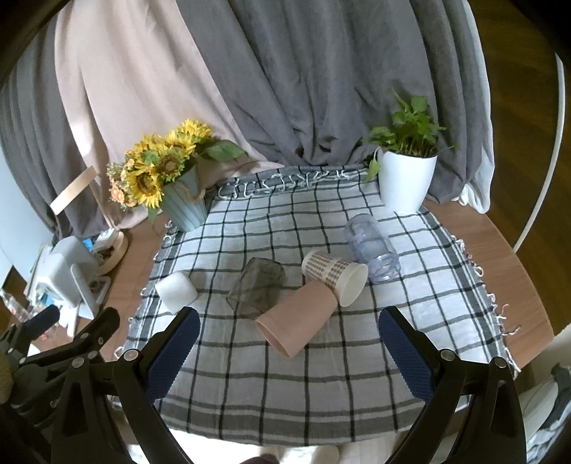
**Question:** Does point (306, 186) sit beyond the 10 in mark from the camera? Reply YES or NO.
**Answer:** YES

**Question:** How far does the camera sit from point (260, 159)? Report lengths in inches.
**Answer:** The depth is 25.1 in.

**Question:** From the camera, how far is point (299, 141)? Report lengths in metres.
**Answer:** It's roughly 0.546 m from the lens.

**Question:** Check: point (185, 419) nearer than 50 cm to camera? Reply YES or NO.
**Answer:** YES

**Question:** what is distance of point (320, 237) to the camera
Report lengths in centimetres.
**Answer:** It's roughly 46.4 cm from the lens.

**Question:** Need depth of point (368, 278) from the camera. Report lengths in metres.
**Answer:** I'd say 0.370 m.

